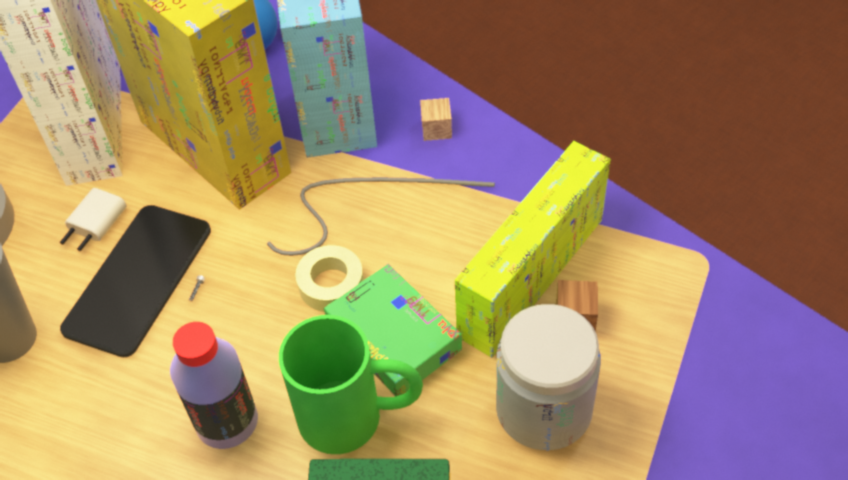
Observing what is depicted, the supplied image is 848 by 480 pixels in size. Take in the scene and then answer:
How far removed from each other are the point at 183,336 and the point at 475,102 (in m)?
0.421

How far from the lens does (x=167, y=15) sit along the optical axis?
2.734 ft

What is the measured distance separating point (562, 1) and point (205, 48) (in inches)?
55.96

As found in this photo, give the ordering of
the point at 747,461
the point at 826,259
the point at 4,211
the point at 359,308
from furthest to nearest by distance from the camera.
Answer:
the point at 826,259, the point at 4,211, the point at 359,308, the point at 747,461

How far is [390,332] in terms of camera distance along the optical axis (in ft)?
2.855

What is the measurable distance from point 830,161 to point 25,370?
144.2cm

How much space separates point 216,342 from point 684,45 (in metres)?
1.509

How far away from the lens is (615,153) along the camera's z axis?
190.1 cm

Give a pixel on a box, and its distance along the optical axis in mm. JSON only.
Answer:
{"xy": [328, 74], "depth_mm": 943}

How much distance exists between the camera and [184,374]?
2.530 feet

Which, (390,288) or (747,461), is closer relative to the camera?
(747,461)

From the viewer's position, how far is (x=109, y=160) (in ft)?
3.279

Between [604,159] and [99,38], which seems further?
[99,38]

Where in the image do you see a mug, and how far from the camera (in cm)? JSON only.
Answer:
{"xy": [332, 364], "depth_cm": 85.0}

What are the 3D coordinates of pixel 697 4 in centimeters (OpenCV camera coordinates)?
(54.0, -46.5, 212.5)

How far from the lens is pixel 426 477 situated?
30.63 inches

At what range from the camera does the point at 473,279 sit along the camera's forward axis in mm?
828

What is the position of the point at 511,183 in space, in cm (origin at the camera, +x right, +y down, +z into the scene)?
(8.1, -5.2, 99.4)

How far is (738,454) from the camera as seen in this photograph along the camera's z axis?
82.2cm
